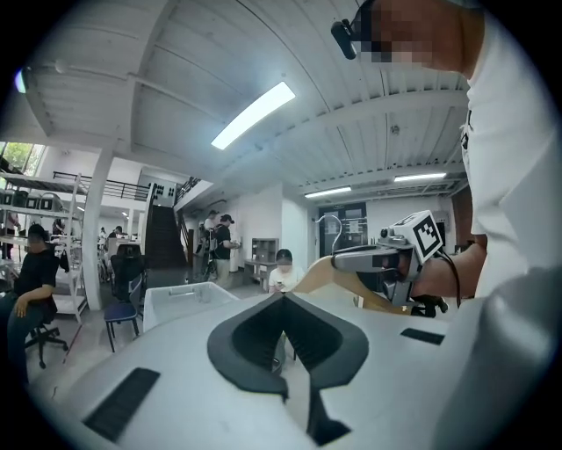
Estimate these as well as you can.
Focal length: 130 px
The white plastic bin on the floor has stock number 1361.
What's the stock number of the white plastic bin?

Stock number 1361

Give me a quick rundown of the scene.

It's a wide fisheye view of a large indoor workspace with white walls, a ribbed ceiling and strip lights. A person in a white top stands close on the right by a gripper device with a square black-and-white marker, and a pale surface with black pads fills the foreground. Further back there are shelves, a dark staircase and several people sitting or standing.

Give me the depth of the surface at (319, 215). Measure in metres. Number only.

5.08

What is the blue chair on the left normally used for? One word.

Sitting

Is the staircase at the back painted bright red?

No, the staircase looks dark, close to black.

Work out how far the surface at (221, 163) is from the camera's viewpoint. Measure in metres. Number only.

2.58

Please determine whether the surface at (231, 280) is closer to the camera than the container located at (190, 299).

No.

